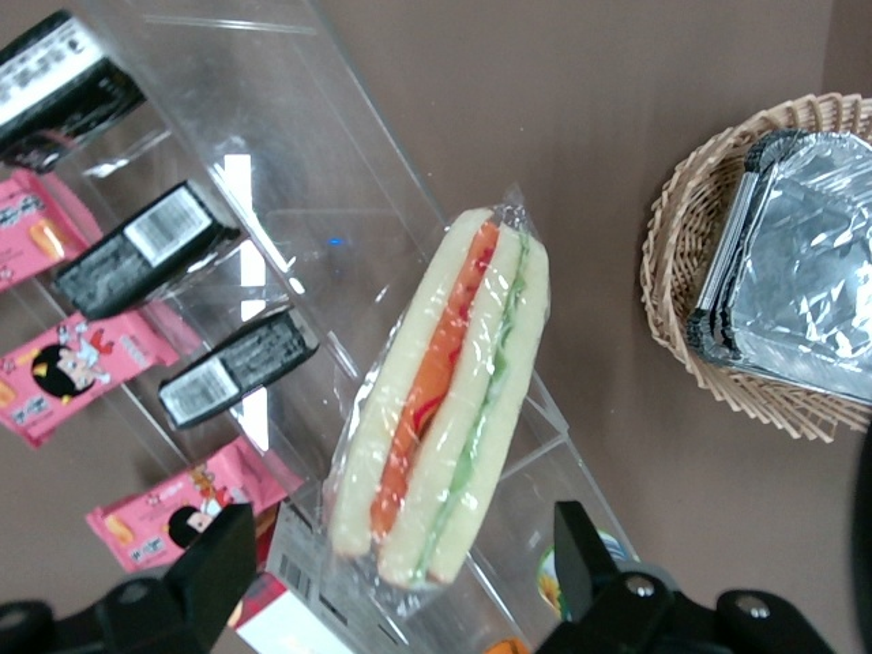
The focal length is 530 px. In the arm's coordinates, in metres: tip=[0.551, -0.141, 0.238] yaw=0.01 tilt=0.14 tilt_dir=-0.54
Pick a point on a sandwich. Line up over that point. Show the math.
Sandwich: pixel (442, 395)
Going straight down, the gripper lands at: (409, 506)
Gap right in the picture ≈ 0.014 m
Gap up in the picture ≈ 0.024 m
Picture right, in the arm's axes = (cos(yaw), sin(yaw)) = (cos(0.01), sin(0.01)) = (1.000, 0.010)
Picture up, in the arm's axes = (-sin(yaw), cos(yaw)) = (-0.010, 1.000)
Move = gap right × picture right + gap up × picture up = 0.014 × (1.000, 0.010) + 0.024 × (-0.010, 1.000) = (0.014, 0.024) m
Goal = tip + move = (0.551, -0.141) + (0.014, 0.024) = (0.565, -0.117) m
Length of the move = √(0.014² + 0.024²) = 0.028 m
Already lined up (within 0.02 m)? 0.028 ≥ 0.02, so no
